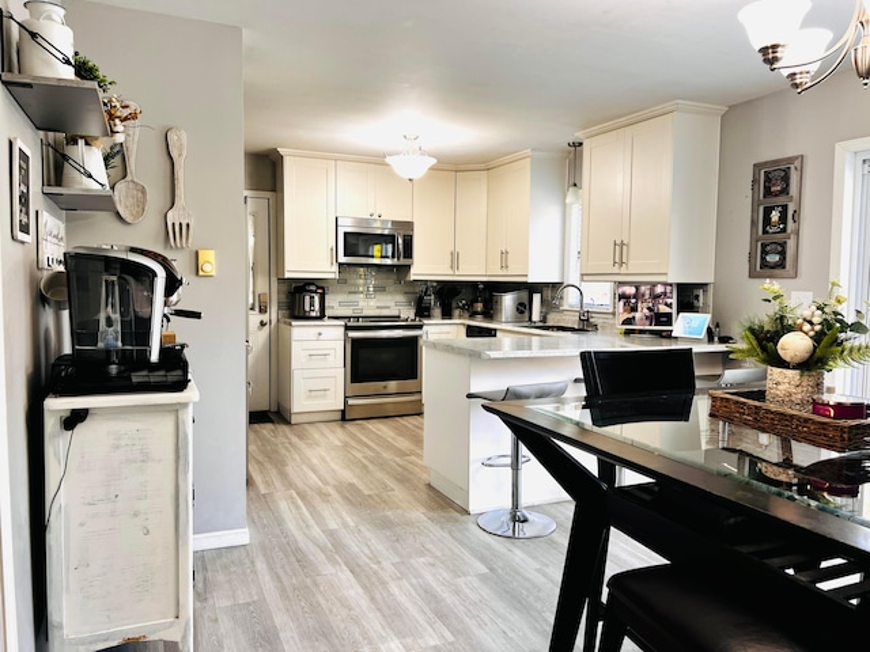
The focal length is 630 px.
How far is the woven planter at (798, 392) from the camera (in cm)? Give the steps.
Edge pixels: (765, 389), (823, 389)
Actual size ≈ 15.8 cm
Size in the image = 823 − 765 = 58 px
Distance from the camera = focal length × actual size / size in the image = 630 × 15.8 / 58 = 171.6 cm
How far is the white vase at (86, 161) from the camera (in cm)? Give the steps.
Edge pixels: (81, 139), (81, 189)
Actual size ≈ 17.9 cm
Size in the image = 189 − 139 = 50 px
Distance from the camera = focal length × actual size / size in the image = 630 × 17.9 / 50 = 225.5 cm
